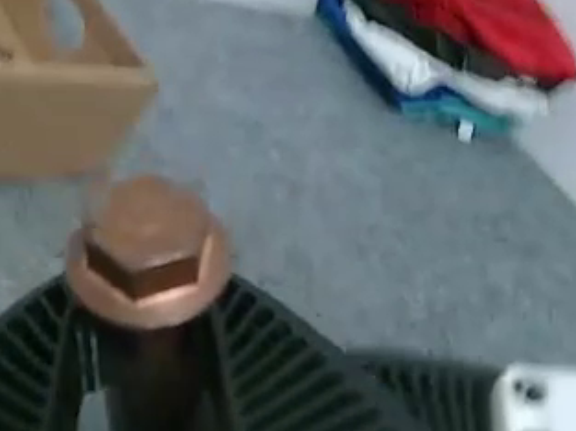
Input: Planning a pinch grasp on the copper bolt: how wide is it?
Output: ~2.0 cm
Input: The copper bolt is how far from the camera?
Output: ~10.9 cm
